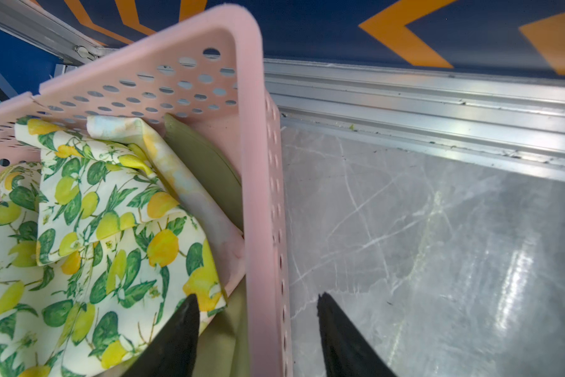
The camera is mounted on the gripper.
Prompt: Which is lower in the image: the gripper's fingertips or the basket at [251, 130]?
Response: In the image, the gripper's fingertips appear lower than the basket at [251, 130].

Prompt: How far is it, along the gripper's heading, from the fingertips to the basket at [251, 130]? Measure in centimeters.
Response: About 1.9cm, forward only.

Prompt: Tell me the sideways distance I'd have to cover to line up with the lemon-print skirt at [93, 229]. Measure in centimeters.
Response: Something like 11.9cm left.

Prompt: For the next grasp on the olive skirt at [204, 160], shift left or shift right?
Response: Hmm, left.

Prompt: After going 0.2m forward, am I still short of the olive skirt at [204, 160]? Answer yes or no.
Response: No

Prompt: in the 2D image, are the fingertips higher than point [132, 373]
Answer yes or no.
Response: Yes.

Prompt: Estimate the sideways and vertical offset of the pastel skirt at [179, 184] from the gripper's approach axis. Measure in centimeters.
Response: You'd move 5.8cm left and 2.1cm up.

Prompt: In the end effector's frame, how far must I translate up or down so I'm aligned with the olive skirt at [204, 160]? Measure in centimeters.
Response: Go 3.0cm up.

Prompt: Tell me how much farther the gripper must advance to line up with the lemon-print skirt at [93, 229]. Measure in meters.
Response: 0.058m ahead.

